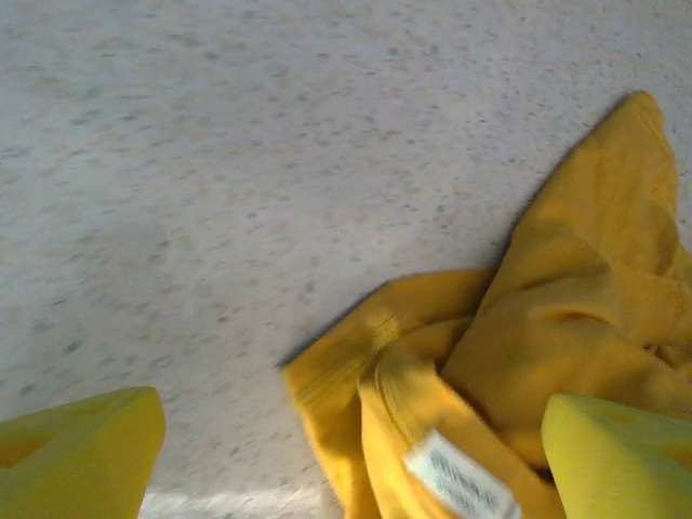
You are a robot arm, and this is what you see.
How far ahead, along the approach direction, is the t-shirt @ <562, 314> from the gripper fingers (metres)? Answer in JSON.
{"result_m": 0.094}
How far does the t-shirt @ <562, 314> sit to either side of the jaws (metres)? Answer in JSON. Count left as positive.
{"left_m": -0.097}
